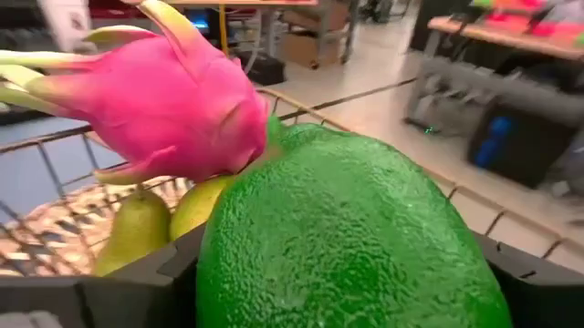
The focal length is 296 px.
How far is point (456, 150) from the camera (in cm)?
234.1
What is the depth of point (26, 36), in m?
2.074
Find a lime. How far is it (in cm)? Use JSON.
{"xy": [301, 272], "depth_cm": 5.5}
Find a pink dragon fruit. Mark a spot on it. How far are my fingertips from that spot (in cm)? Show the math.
Where the fingertips would meet: at (322, 215), depth ≈ 10.9 cm
Pink dragon fruit: at (174, 104), depth ≈ 14.8 cm
Ahead = object depth − fingertip depth = 14.8 − 10.9 = 3.9 cm
Right of the fingertips ≈ -7.1 cm
Down from the fingertips ≈ -4.9 cm
Distance = √(ahead² + right² + down²) = √(3.9² + (-7.1)² + (-4.9)²) = 9.5 cm
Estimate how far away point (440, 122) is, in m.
2.707
